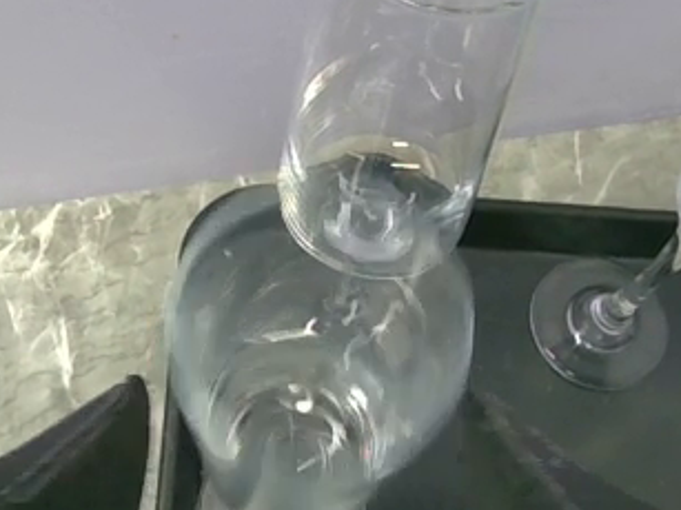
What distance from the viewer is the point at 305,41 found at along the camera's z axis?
346 millimetres

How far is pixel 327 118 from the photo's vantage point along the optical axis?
0.22 m

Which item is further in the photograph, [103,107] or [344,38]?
[103,107]

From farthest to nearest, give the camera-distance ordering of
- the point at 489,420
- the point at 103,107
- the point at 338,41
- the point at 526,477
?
the point at 103,107 → the point at 338,41 → the point at 489,420 → the point at 526,477

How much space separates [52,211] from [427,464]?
0.21m

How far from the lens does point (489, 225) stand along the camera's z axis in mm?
406

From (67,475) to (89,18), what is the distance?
239 millimetres

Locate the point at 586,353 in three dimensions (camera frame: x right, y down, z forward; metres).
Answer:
(0.112, 0.045, 0.395)

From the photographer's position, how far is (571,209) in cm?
40.5

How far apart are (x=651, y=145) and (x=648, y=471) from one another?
17.1cm

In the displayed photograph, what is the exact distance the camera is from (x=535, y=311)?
402mm

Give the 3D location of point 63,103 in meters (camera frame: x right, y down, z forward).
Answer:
(-0.110, -0.060, 0.348)

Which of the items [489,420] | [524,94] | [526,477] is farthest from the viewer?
[524,94]

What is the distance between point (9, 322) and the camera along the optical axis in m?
0.38

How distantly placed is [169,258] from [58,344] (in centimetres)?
6.2

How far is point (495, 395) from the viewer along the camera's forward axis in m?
0.39

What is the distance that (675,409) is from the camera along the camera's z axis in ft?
1.29

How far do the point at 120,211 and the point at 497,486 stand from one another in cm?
31.8

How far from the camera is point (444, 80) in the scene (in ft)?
0.61

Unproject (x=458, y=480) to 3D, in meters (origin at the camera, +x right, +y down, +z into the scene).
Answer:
(0.050, 0.097, 0.369)

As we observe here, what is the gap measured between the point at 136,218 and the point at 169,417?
10.3cm

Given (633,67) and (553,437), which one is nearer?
(553,437)

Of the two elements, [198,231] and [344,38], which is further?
[198,231]
